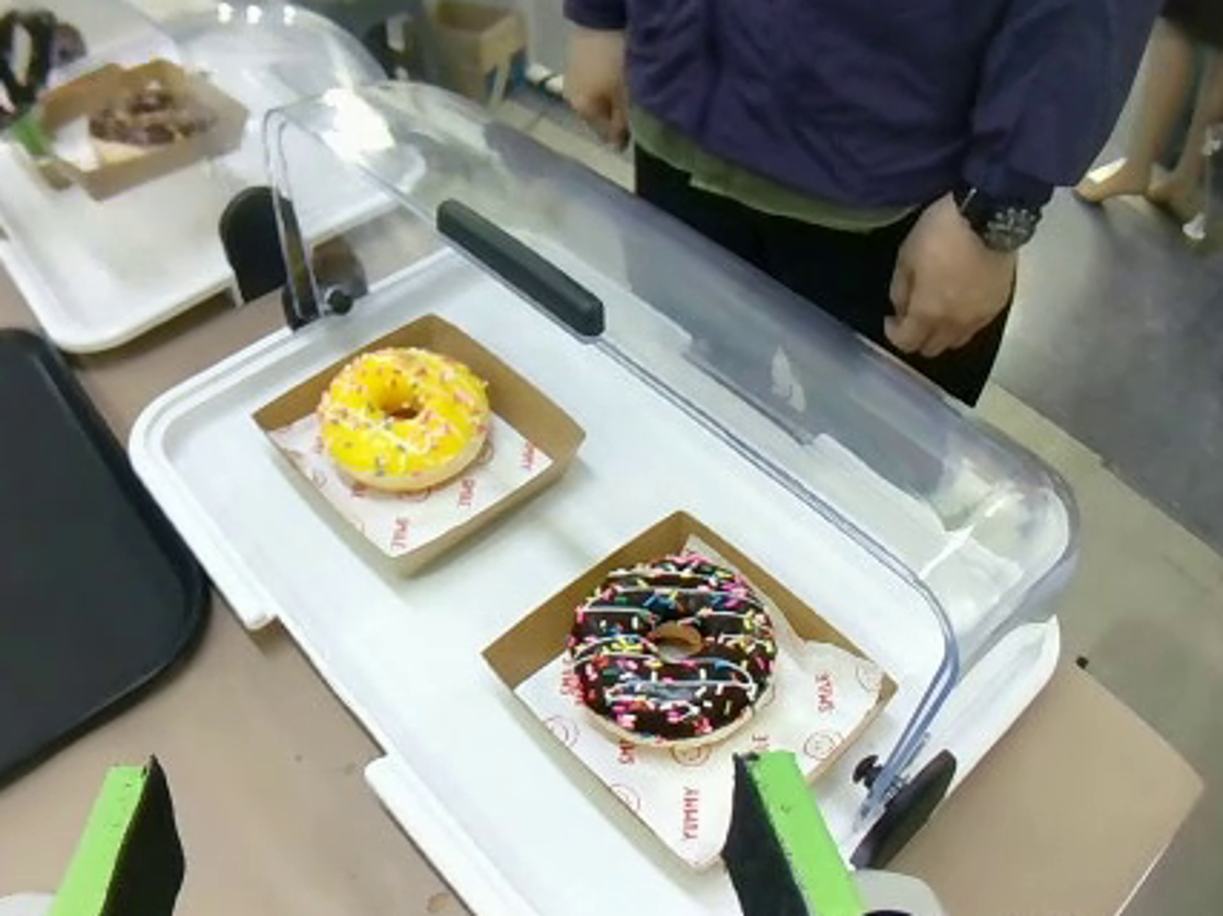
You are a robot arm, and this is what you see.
| deeper object, the multicoloured-sprinkle donut at pixel <673, 647> vs the yellow donut at pixel <406, 414> | yellow donut |
| grip width for the yellow donut at pixel <406, 414> (inches) | 4 |
| the multicoloured-sprinkle donut at pixel <673, 647> - width (inches) | 4 |
